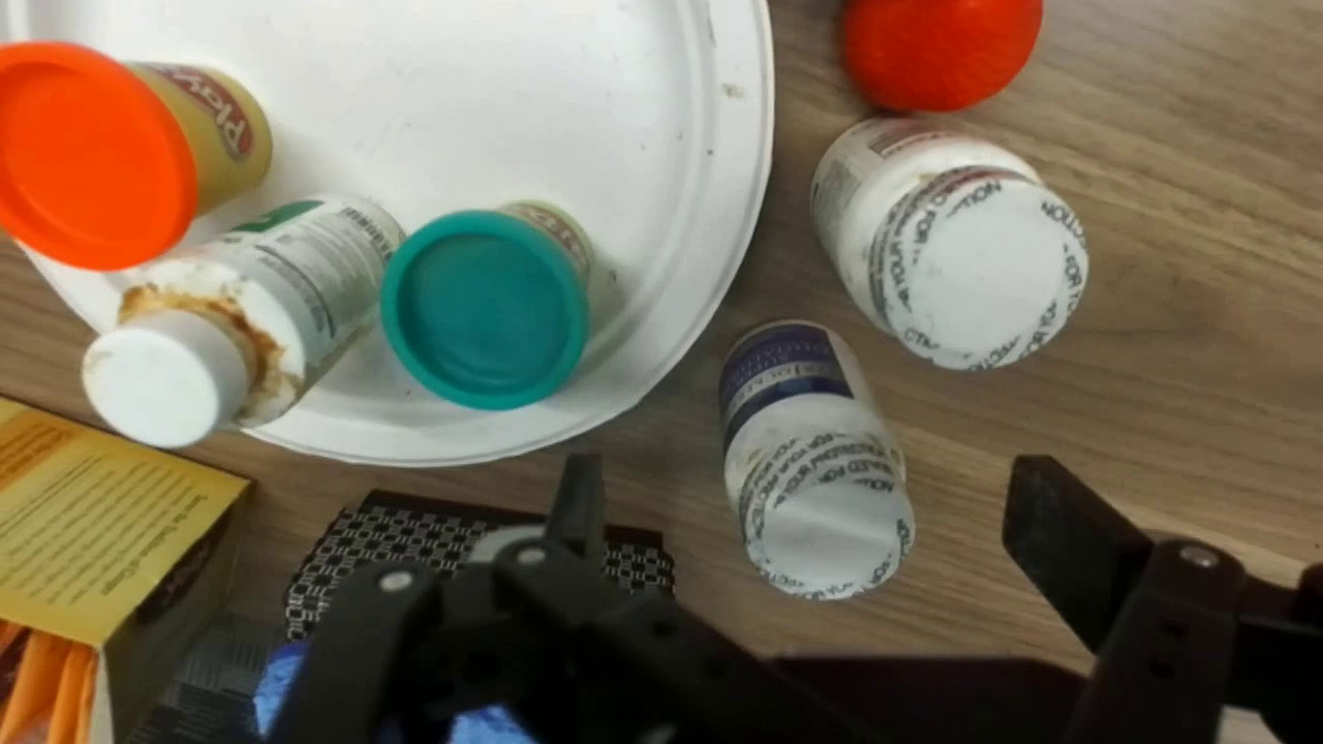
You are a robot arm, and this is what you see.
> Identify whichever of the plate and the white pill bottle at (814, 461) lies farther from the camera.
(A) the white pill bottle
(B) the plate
B
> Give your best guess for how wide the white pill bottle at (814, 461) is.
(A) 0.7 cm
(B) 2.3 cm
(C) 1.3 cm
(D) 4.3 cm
D
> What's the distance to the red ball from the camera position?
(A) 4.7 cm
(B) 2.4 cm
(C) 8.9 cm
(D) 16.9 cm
D
